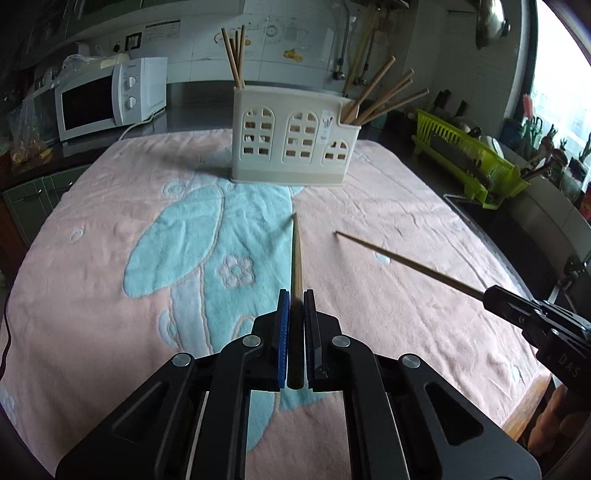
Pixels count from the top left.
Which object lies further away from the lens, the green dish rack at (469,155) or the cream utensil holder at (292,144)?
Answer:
the green dish rack
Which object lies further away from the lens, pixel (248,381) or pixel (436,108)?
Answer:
pixel (436,108)
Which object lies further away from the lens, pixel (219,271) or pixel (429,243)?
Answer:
pixel (429,243)
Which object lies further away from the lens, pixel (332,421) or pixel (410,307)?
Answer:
pixel (410,307)
